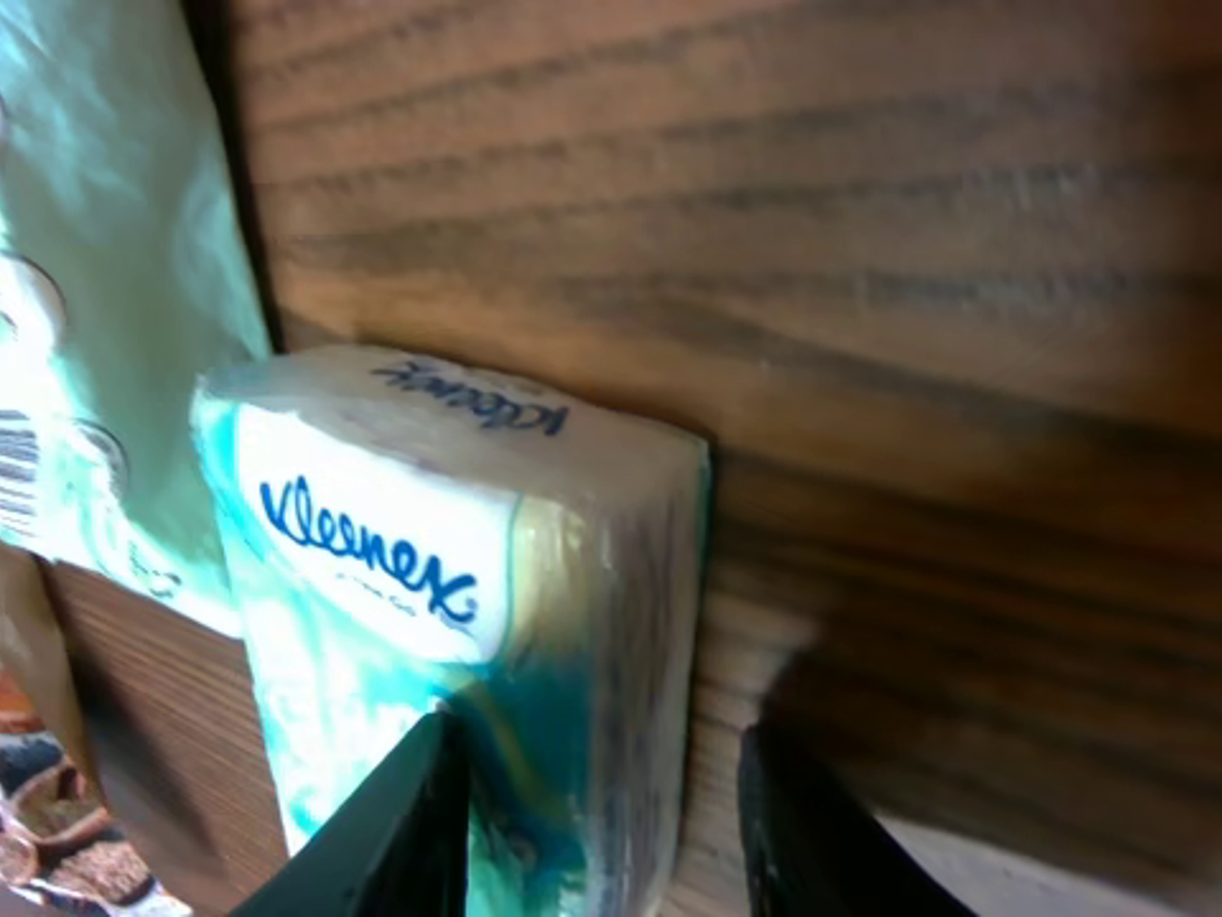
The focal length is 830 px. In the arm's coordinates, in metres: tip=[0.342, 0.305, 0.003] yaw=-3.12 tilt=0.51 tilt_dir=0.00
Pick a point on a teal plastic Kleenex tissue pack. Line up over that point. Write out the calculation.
Teal plastic Kleenex tissue pack: at (21, 143)
Where the gripper would land: (627, 757)
Gap right in the image ≈ -0.062 m
Gap up in the image ≈ 0.065 m
Image right, in the arm's axes = (cos(yaw), sin(yaw)) = (cos(-3.12), sin(-3.12)) = (-1.000, -0.022)
Image up, in the arm's axes = (-sin(yaw), cos(yaw)) = (0.022, -1.000)
Move = gap right × image right + gap up × image up = -0.062 × (-1.000, -0.022) + 0.065 × (0.022, -1.000) = (0.063, -0.064) m
Target = tip + move = (0.342, 0.305) + (0.063, -0.064) = (0.405, 0.241) m
Length of the move = √(0.063² + (-0.064)²) = 0.090 m
Lined up before the move (within 0.02 m)? 0.090 ≥ 0.02, so no
